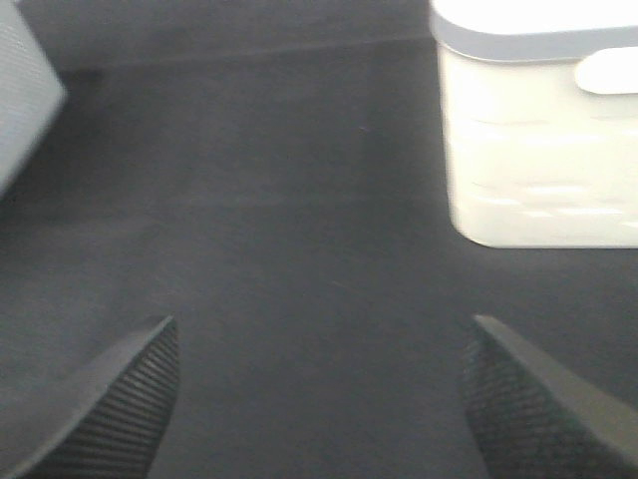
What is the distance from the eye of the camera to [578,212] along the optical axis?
1.251ft

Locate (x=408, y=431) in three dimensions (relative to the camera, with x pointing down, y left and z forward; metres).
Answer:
(0.145, -0.062, 0.348)

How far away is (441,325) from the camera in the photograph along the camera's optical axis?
1.300 ft

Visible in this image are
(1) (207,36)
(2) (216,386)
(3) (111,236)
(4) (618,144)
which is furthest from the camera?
(1) (207,36)

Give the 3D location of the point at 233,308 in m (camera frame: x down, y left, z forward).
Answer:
(0.076, 0.075, 0.439)

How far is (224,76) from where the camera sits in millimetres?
698

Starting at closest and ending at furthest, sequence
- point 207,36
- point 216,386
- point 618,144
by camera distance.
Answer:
point 618,144, point 216,386, point 207,36

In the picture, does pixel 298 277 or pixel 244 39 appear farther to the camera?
pixel 244 39

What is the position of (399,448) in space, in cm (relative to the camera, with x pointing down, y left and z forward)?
(15.4, -5.4, 34.1)

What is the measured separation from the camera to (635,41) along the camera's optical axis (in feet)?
0.851

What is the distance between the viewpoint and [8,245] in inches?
21.30

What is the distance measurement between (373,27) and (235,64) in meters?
0.204

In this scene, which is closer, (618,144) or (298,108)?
(618,144)

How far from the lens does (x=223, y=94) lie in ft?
2.199

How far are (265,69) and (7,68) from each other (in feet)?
1.066

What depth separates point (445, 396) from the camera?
360 mm

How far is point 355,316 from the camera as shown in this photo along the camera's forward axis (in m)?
0.413

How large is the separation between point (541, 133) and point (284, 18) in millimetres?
565

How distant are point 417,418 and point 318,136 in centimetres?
33.6

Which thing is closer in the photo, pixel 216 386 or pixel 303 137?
pixel 216 386

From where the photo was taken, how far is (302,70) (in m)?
0.678

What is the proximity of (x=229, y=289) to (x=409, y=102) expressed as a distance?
0.311 meters

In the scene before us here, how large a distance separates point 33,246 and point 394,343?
15.52 inches
